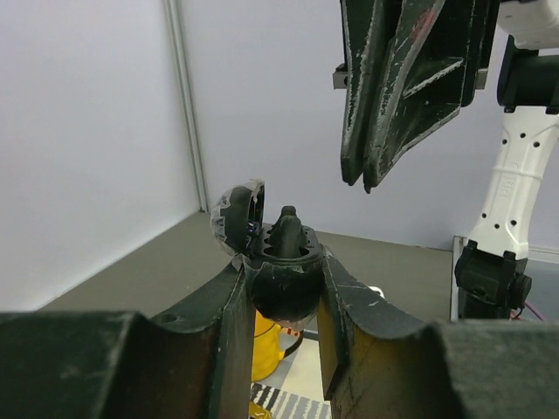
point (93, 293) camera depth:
68 centimetres
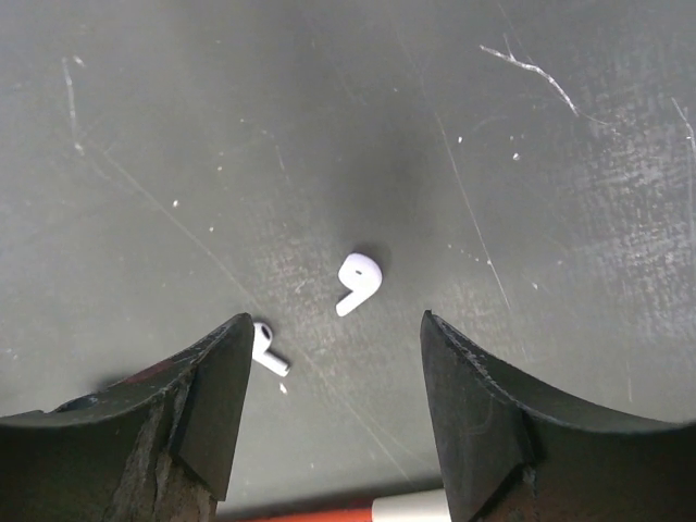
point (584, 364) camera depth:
18 centimetres
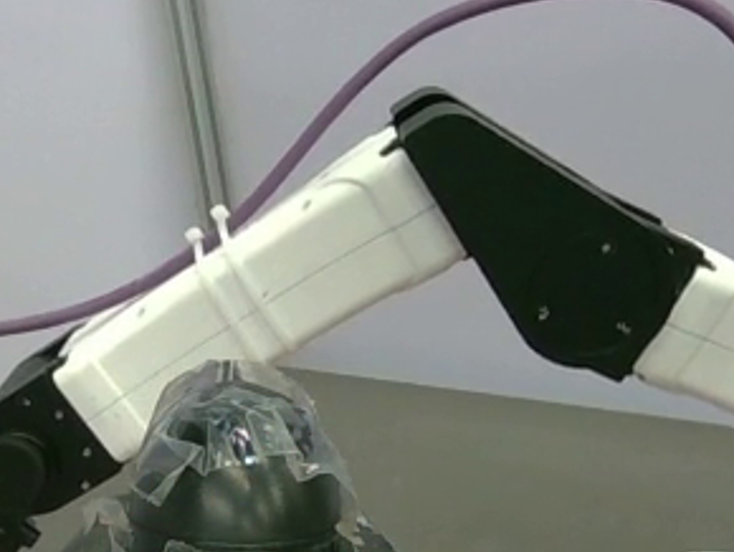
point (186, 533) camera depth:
10 centimetres
